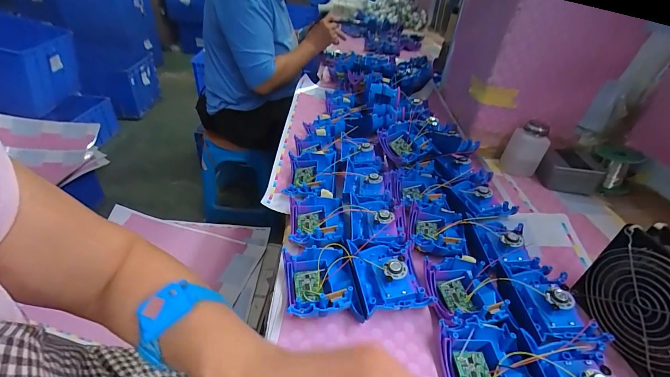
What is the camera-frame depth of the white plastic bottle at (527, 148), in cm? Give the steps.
Edges: (542, 121), (511, 174)
Real size across the view ≈ 12.0 cm
Size in the image = √((542 - 511)² + (174 - 121)²) = 61 px
Focal length ≈ 310 px
Distance from the camera = focal length · real size / size in the image = 310 · 12.0 / 61 = 61.0 cm
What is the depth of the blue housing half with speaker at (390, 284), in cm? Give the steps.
Edges: (352, 242), (365, 319)
Real size across the view ≈ 9.0 cm
Size in the image = √((365 - 352)² + (319 - 242)²) = 78 px
Distance from the camera = focal length · real size / size in the image = 310 · 9.0 / 78 = 35.8 cm
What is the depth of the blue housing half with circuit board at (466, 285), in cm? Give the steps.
Edges: (433, 304), (509, 304)
Real size across the view ≈ 8.6 cm
Size in the image = 509 - 433 = 76 px
Distance from the camera = focal length · real size / size in the image = 310 · 8.6 / 76 = 35.1 cm
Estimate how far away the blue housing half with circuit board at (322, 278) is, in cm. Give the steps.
Edges: (286, 282), (353, 282)
Real size across the view ≈ 7.5 cm
Size in the image = 353 - 286 = 67 px
Distance from the camera = focal length · real size / size in the image = 310 · 7.5 / 67 = 34.7 cm
